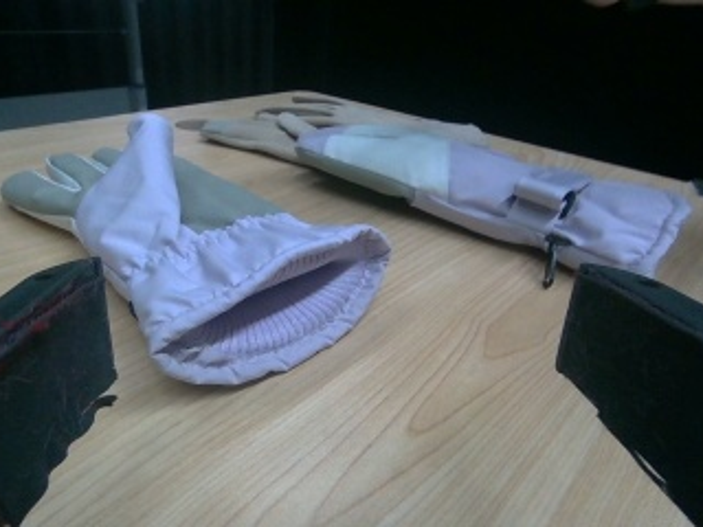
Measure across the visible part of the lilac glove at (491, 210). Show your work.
True size ≈ 20.5 cm
Edges: (324, 170), (666, 252)
Size in pixels = √((666 - 324)² + (252 - 170)²) = 352 px
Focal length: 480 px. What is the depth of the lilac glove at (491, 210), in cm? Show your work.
Distance from the camera = focal length × true size / size in pixels = 480 × 20.5 / 352 = 28.0 cm
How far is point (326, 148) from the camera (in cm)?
33.9
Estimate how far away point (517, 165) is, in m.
0.298
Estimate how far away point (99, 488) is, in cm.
14.2
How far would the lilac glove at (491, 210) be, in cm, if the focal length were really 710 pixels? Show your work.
Distance from the camera = focal length × true size / size in pixels = 710 × 20.5 / 352 = 41.3 cm
